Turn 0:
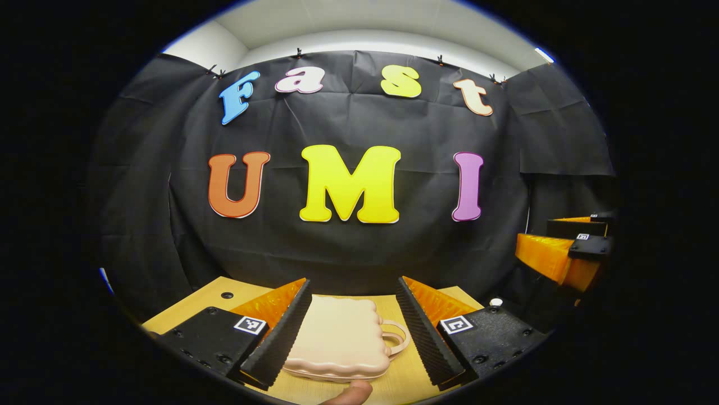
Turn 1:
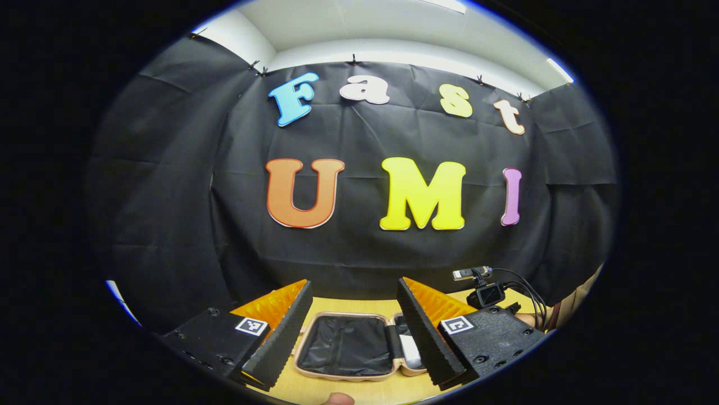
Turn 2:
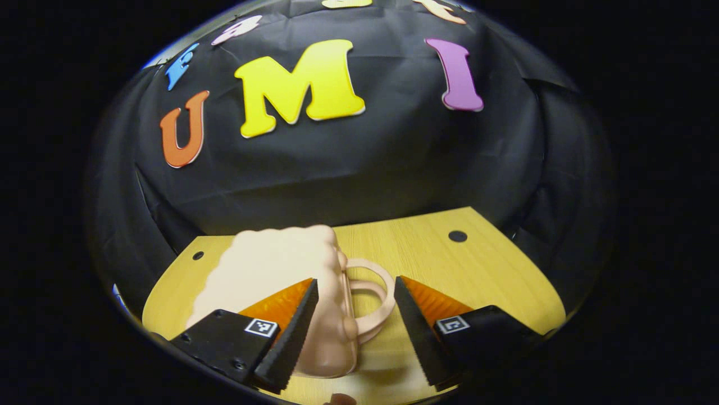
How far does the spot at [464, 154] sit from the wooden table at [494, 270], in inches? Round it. As the crow flies, the wooden table at [494, 270] to the spot at [464, 154] is 13 in.
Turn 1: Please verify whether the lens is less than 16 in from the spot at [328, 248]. No
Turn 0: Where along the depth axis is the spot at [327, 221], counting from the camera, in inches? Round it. Seen from the camera, the spot at [327, 221] lies at a depth of 23 in.
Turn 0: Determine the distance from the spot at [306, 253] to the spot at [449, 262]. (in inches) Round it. The distance separating the spot at [306, 253] and the spot at [449, 262] is roughly 21 in.
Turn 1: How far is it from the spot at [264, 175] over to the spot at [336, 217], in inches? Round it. The distance separating the spot at [264, 175] and the spot at [336, 217] is roughly 13 in.
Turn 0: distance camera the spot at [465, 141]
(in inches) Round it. The distance between the lens and the spot at [465, 141] is 23 in.
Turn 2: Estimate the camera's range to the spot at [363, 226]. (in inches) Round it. The distance between the lens and the spot at [363, 226] is 19 in.
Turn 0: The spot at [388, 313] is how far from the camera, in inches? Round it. The estimated depth of the spot at [388, 313] from the camera is 19 in.
